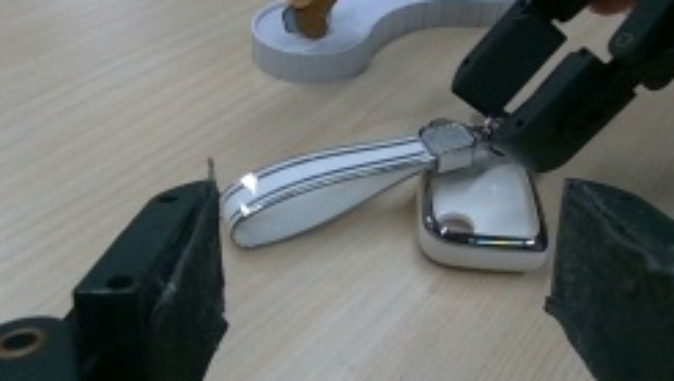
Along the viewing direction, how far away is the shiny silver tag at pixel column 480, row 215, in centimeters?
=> About 19.3 cm
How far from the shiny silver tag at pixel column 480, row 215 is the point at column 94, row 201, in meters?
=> About 0.136 m
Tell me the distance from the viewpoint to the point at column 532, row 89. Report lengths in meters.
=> About 0.265 m
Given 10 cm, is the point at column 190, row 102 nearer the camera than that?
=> No
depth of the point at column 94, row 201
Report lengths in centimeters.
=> About 21.6 cm
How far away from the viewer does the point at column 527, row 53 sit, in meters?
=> About 0.210 m
